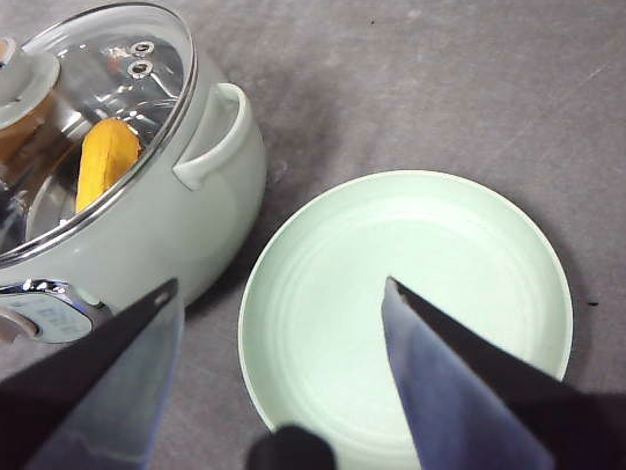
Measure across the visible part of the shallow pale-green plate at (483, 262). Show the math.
Physical size: about 19.8 cm
Opposite edges: (255, 405), (536, 226)
Size in pixels = sqrt((536 - 255)^2 + (405 - 226)^2) = 333 px
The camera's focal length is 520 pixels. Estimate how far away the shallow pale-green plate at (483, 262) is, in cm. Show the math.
Depth = focal length * physical size / size in pixels = 520 * 19.8 / 333 = 30.9 cm
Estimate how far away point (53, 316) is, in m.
0.331
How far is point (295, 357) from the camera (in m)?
0.343
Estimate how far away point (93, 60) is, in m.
0.419
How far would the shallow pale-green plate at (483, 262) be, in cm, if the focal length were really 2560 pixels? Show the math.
Depth = focal length * physical size / size in pixels = 2560 * 19.8 / 333 = 152.2 cm
